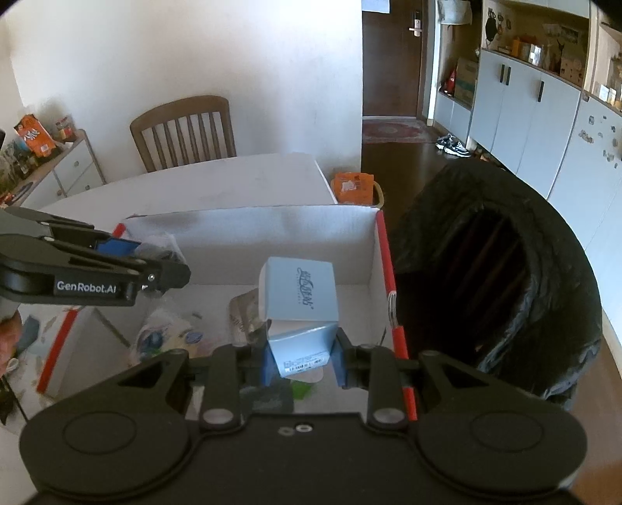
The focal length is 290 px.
The blue carton @ <296, 290> has a width of 2.9 cm.
The blue carton @ <296, 290> appears at a camera distance of 11.1 cm.
